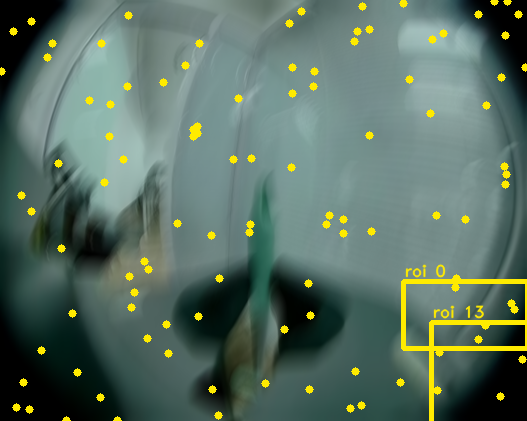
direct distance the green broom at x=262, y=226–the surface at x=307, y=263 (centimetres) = 45.2
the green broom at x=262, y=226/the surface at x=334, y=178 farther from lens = surface at x=334, y=178
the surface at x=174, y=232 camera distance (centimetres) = 66.8
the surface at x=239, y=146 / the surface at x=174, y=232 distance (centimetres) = 72.9
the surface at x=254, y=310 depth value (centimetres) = 9.9
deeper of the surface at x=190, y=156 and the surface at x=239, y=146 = surface at x=239, y=146
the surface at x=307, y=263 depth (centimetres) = 44.8
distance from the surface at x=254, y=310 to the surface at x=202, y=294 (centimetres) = 7.2
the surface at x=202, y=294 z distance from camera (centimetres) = 5.6
